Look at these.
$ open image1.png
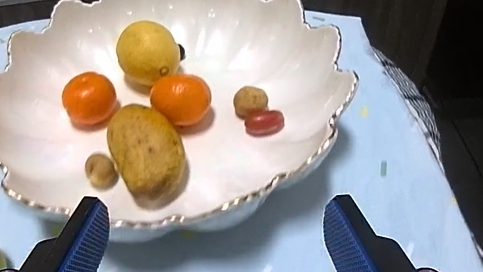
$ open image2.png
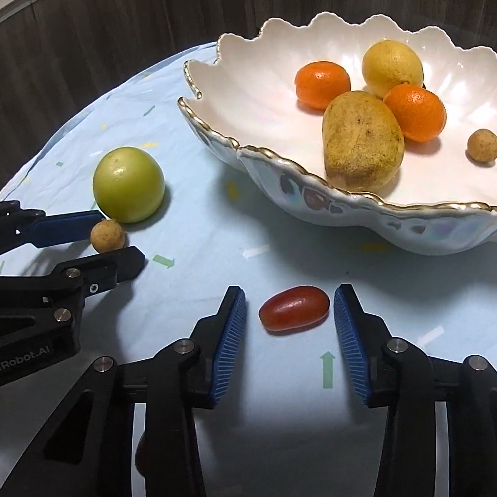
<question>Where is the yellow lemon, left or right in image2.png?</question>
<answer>Right</answer>
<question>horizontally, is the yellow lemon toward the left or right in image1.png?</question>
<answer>Left</answer>
